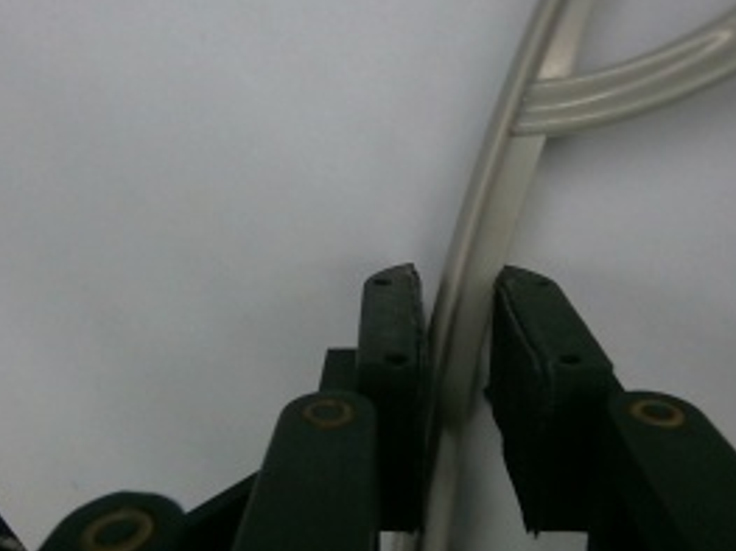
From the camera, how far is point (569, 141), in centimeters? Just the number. 11.0
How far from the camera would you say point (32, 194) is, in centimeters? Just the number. 12.6
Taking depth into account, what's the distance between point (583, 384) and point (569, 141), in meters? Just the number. 0.057
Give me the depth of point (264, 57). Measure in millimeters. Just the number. 120
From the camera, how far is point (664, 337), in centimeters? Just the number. 10.5
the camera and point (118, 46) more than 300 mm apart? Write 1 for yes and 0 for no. 0
